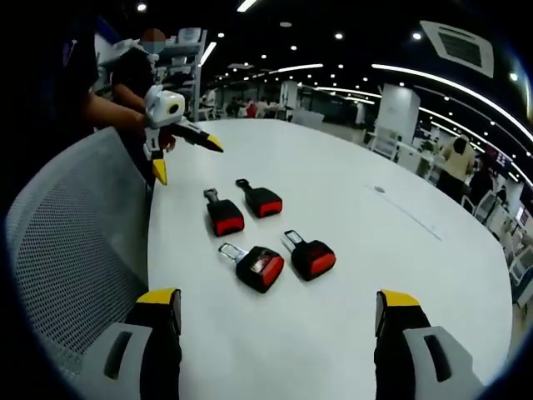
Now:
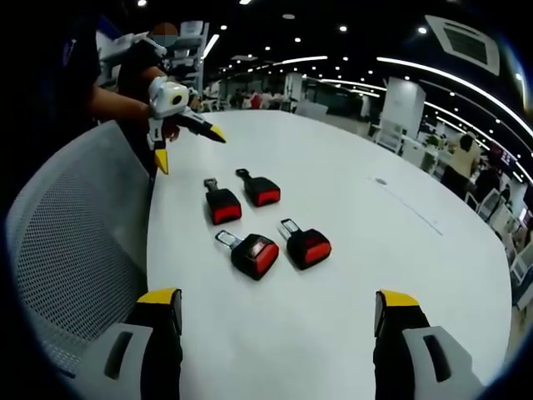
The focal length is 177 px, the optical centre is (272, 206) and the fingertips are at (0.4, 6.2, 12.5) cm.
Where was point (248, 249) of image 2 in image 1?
[253, 262]
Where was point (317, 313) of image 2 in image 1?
[323, 323]
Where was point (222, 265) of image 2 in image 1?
[226, 277]
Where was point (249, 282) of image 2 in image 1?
[254, 294]
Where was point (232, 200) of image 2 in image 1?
[234, 211]
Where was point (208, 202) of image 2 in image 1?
[209, 213]
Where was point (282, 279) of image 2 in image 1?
[288, 291]
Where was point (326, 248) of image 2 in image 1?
[331, 259]
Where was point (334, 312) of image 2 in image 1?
[339, 321]
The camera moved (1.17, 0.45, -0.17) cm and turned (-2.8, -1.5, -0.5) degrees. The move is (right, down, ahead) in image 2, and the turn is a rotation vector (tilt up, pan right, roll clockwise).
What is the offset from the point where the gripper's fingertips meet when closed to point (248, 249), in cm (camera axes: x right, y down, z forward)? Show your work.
Same point in image 1: (253, 262)
Lens distortion: small
Corrected for the turn = (253, 262) rotated by (2.8, 1.5, 0.5) degrees = (257, 252)
Shift in x = 257 - 248 = 9 px, too small to triangulate
Estimated depth ≈ 21.9 cm
Right of the camera ≈ -3.0 cm
Down from the camera ≈ 5.5 cm
From the fingertips = (right, down, depth) - fingertips = (-3.0, 5.5, 21.9) - (0.4, 6.2, 12.5) = (-3.4, -0.7, 9.4) cm
Between the fingers? no
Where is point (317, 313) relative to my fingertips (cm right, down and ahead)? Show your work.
Same point in image 1: (323, 323)
Lens distortion: too large to triangulate
Estimated depth ≈ 17.8 cm
Right of the camera ≈ 5.4 cm
Down from the camera ≈ 12.7 cm
From the fingertips = (right, down, depth) - fingertips = (5.4, 12.7, 17.8) - (0.4, 6.2, 12.5) = (5.0, 6.5, 5.3) cm
Between the fingers? no
